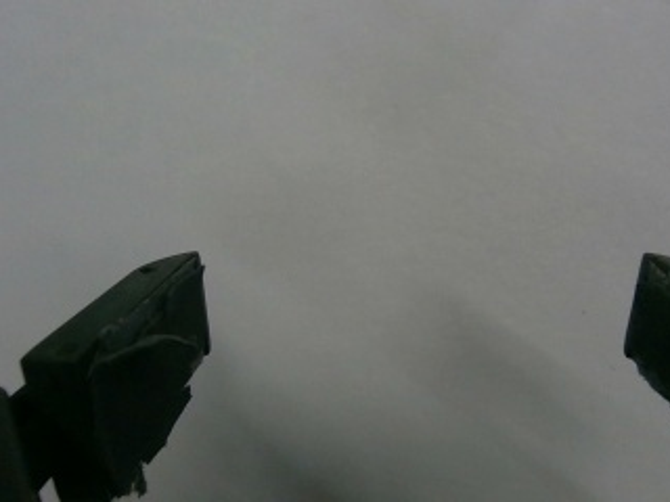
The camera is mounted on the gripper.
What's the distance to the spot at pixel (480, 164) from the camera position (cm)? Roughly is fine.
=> 16 cm
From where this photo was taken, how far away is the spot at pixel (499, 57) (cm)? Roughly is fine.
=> 17 cm
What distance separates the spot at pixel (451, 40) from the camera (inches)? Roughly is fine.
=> 7 in
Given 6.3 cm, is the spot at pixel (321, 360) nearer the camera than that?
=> No
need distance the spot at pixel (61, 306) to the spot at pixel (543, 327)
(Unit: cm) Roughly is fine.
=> 16 cm
